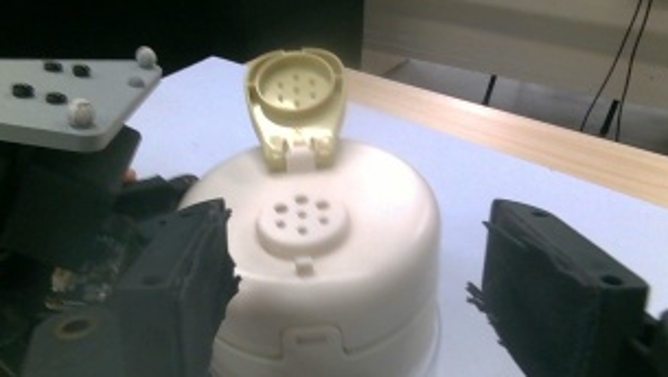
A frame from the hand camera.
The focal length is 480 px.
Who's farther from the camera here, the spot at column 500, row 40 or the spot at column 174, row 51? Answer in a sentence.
When the spot at column 500, row 40 and the spot at column 174, row 51 are compared by camera distance, the farther is the spot at column 500, row 40.
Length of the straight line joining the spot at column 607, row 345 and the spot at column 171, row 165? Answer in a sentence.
The spot at column 607, row 345 and the spot at column 171, row 165 sit about 34.9cm from each other.
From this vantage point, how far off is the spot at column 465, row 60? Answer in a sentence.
The spot at column 465, row 60 is at a depth of 151.7cm.
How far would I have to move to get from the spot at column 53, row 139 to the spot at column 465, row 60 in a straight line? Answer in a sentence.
Between the spot at column 53, row 139 and the spot at column 465, row 60, the distance is 154.7cm.
